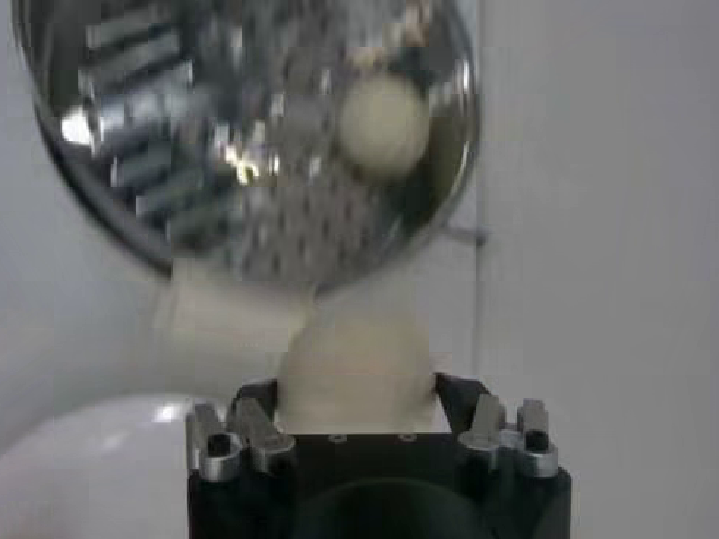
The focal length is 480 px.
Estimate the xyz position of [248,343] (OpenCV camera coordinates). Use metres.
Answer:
(-0.067, 0.044, 0.284)

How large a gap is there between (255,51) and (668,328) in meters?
0.41

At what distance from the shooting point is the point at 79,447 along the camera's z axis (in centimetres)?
38.2

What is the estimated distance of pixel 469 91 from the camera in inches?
14.53

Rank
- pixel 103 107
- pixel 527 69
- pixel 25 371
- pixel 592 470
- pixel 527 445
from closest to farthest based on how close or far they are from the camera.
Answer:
pixel 527 445 < pixel 103 107 < pixel 25 371 < pixel 592 470 < pixel 527 69

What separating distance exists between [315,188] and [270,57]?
0.11 meters

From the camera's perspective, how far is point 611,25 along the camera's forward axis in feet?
1.74

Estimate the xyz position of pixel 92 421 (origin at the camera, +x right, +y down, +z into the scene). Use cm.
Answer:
(-21.9, 12.4, 38.3)

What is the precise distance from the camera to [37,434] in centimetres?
36.1

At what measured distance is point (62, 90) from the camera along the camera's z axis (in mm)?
298

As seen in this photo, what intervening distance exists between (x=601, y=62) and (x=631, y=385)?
342mm

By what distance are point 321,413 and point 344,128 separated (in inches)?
8.84

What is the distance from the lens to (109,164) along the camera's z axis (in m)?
0.31

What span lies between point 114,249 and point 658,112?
0.53m

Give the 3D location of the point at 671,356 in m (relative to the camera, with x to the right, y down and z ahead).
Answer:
(0.259, 0.073, 0.408)

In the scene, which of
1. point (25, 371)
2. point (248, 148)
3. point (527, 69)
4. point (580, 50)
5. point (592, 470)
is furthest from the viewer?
point (527, 69)

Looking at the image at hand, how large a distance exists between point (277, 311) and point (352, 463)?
15.0cm

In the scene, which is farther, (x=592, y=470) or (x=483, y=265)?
(x=483, y=265)

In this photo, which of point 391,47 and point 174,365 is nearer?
point 391,47

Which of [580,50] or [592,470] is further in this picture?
[580,50]

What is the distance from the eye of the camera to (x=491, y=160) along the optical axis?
64.7 cm

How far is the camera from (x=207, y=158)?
1.102 feet

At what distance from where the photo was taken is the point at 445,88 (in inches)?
14.72
